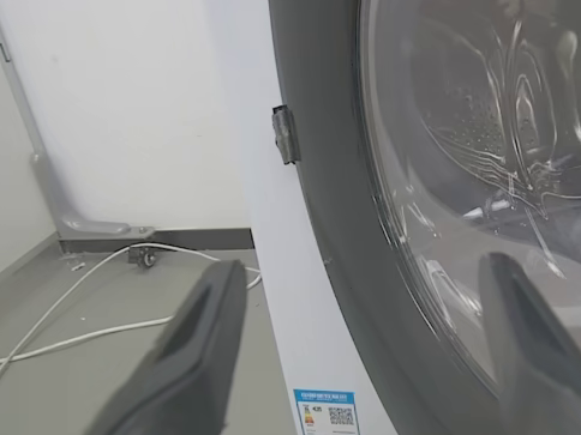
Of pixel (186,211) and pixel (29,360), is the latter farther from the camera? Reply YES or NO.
NO
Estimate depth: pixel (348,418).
about 64.9 cm
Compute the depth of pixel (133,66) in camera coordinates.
about 116.8 cm
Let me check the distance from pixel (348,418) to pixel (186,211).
about 75.5 cm
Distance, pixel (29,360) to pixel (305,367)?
about 64.9 cm
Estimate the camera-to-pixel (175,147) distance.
about 123.3 cm
